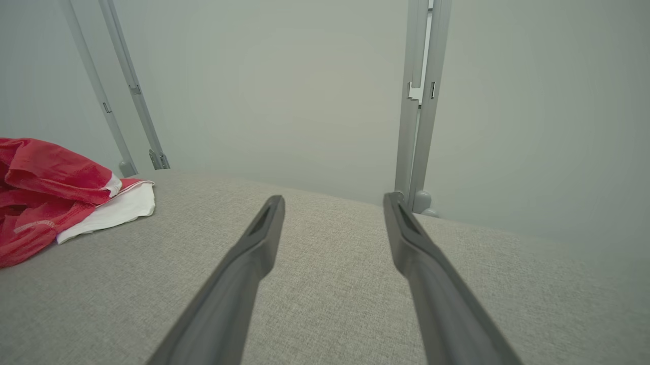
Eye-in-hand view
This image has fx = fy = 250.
The distance from the camera to pixel (365,233) is 11.9 in.
The camera sees pixel (482,197) at a depth of 22.5 in.
The Euclidean distance from pixel (380,146) to pixel (103,282) measures 21.7 in.
Pixel (380,146) sits 24.3 in from the camera.
Comparing pixel (243,121) with pixel (297,57), the object at greater depth is pixel (243,121).
Pixel (297,57) and pixel (356,93) are 6.9 in apart.
The z-distance from the camera to pixel (103,282) is 9.8 in.
